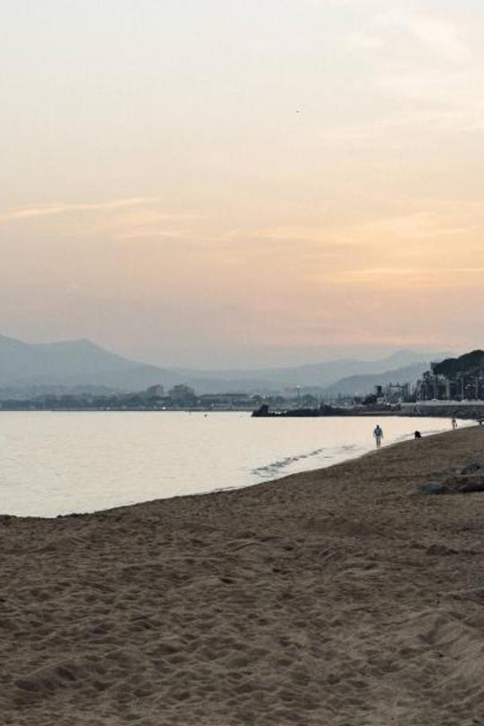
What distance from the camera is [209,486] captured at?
53.1 meters

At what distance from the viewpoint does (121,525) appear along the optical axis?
2288 cm

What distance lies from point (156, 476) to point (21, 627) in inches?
1900

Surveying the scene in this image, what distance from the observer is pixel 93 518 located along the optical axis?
24845 mm

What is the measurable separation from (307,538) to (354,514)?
17.1 ft

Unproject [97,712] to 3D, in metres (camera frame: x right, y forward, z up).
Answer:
(-1.17, 11.09, -2.84)

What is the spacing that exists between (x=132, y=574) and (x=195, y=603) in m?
2.12

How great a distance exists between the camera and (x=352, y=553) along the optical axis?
19086 mm

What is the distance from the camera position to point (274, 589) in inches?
644

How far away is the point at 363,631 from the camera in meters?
13.9

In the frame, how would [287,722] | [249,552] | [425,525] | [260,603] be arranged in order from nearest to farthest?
[287,722] < [260,603] < [249,552] < [425,525]

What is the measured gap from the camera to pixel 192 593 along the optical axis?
16137mm

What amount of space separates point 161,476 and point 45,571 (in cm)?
4456

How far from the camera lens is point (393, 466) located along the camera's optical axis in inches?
1882

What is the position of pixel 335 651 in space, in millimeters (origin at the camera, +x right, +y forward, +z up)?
(881, 12999, -2745)

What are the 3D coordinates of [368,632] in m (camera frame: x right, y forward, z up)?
(1.27, 13.80, -2.72)

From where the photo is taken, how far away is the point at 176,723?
10591 millimetres

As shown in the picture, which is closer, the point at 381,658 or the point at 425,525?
the point at 381,658

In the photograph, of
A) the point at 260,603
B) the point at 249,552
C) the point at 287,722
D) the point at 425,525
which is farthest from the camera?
the point at 425,525

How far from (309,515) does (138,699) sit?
1517 centimetres

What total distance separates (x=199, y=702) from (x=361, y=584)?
5.65m

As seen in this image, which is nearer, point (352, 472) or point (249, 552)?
point (249, 552)

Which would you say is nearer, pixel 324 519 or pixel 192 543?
pixel 192 543
